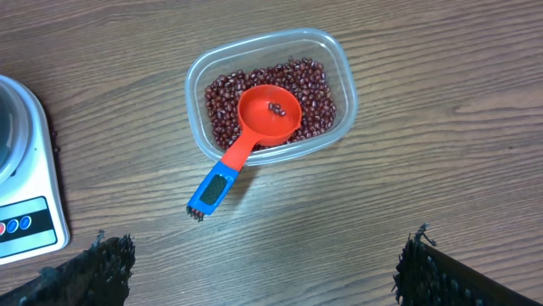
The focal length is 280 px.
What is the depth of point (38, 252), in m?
0.303
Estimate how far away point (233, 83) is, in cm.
29.8
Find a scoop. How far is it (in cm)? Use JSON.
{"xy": [268, 128], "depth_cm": 27.8}
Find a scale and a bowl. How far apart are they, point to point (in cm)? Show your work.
Scale: at (35, 235), depth ≈ 30.2 cm
Bowl: at (265, 50), depth ≈ 27.9 cm
Gap across the image ≈ 32.1 cm
Depth gap = 30.2 - 27.9 = 2.3 cm
Distance = √(gap across the image² + depth gap²) = √(32.1² + 2.3²) = 32.2 cm
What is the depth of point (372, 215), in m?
0.318
